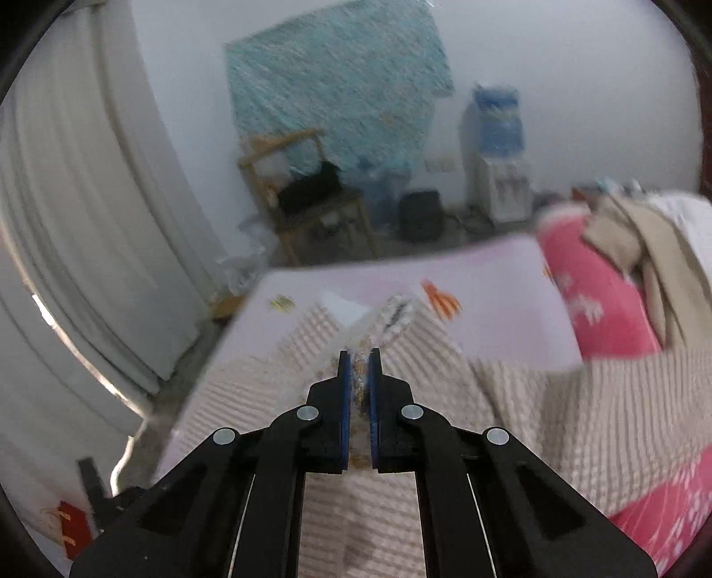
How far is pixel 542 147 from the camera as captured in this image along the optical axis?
1.10 m

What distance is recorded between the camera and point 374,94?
1.21 m

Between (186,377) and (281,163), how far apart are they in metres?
1.27

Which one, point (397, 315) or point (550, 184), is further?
point (550, 184)

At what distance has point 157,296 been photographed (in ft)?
3.54

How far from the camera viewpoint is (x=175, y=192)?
1138mm

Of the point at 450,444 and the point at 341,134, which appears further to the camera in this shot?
the point at 341,134

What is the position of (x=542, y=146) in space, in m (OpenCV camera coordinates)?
(0.982, -0.796, 1.103)

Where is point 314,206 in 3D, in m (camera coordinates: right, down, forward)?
(-0.200, -0.350, 1.080)

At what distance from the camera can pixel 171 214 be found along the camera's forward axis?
1.20m

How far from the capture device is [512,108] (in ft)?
3.16

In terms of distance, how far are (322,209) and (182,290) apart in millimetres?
899

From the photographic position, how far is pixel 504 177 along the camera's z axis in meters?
1.20

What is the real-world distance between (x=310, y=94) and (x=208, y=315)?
4.624 ft

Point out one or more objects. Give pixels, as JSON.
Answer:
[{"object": "pink flowered blanket", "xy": [601, 311]}]

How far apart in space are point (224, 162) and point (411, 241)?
3.857 ft

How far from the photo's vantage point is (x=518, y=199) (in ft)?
4.15
